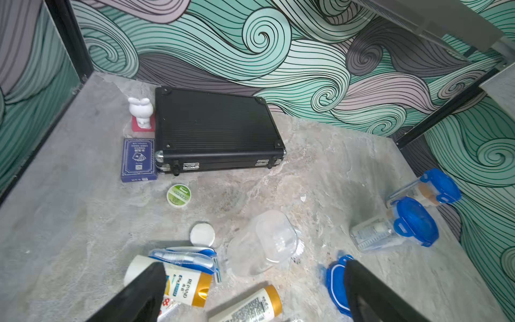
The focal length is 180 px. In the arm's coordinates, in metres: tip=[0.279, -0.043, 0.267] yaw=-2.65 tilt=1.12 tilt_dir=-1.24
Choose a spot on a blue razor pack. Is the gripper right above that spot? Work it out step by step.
Blue razor pack: at (184, 256)
Spot straight below the gripper: (205, 291)
Offset right in the image ≈ -0.040 m
Offset up in the image ≈ 0.043 m
Image right, in the arm's axes = (cos(yaw), sin(yaw)) = (cos(-2.65), sin(-2.65)) = (-0.882, -0.472)
Image up, in the arm's axes = (-sin(yaw), cos(yaw)) = (0.472, -0.882)
Move = offset right × image right + offset up × image up = -0.040 × (-0.882, -0.472) + 0.043 × (0.472, -0.882) = (0.056, -0.019) m
New position = tip + move = (0.279, -0.043) + (0.056, -0.019) = (0.335, -0.062) m
Distance to move = √(0.056² + (-0.019)²) = 0.059 m
Lined up (within 0.02 m)? 0.059 ≥ 0.02, so no
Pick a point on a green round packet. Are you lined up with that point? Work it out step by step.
Green round packet: at (178, 195)
Spot straight below the gripper: (205, 291)
Offset right in the image ≈ -0.073 m
Offset up in the image ≈ 0.152 m
Image right, in the arm's axes = (cos(yaw), sin(yaw)) = (cos(-2.65), sin(-2.65)) = (-0.882, -0.472)
Image up, in the arm's axes = (-sin(yaw), cos(yaw)) = (0.472, -0.882)
Move = offset right × image right + offset up × image up = -0.073 × (-0.882, -0.472) + 0.152 × (0.472, -0.882) = (0.136, -0.100) m
New position = tip + move = (0.279, -0.043) + (0.136, -0.100) = (0.415, -0.143) m
Distance to move = √(0.136² + (-0.100)²) = 0.169 m
Lined up (within 0.02 m)? 0.169 ≥ 0.02, so no
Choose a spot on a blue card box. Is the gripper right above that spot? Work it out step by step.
Blue card box: at (138, 160)
Spot straight below the gripper: (205, 291)
Offset right in the image ≈ -0.162 m
Offset up in the image ≈ 0.207 m
Image right, in the arm's axes = (cos(yaw), sin(yaw)) = (cos(-2.65), sin(-2.65)) = (-0.882, -0.472)
Image up, in the arm's axes = (-sin(yaw), cos(yaw)) = (0.472, -0.882)
Move = offset right × image right + offset up × image up = -0.162 × (-0.882, -0.472) + 0.207 × (0.472, -0.882) = (0.241, -0.106) m
New position = tip + move = (0.279, -0.043) + (0.241, -0.106) = (0.520, -0.149) m
Distance to move = √(0.241² + (-0.106)²) = 0.263 m
Lined up (within 0.02 m)? 0.263 ≥ 0.02, so no
